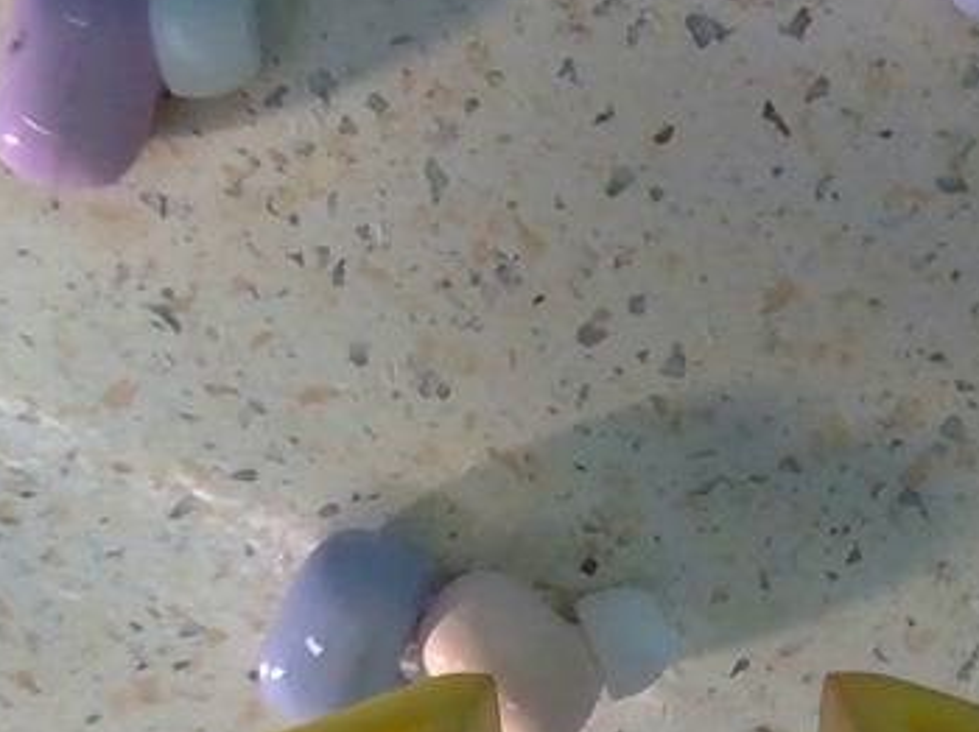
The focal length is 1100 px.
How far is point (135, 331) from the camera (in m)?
0.118
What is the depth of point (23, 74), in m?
0.098
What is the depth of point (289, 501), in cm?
12.3
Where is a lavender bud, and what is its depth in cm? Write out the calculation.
Pixel: (342, 618)
Endpoints: (281, 607), (407, 646)
Size in pixels = √((407 - 281)² + (646 - 607)²) = 132 px
Physical size ≈ 1.4 cm
Depth = focal length · physical size / size in pixels = 1100 · 1.4 / 132 = 11.7 cm
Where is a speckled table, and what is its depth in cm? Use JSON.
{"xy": [669, 202], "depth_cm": 11.9}
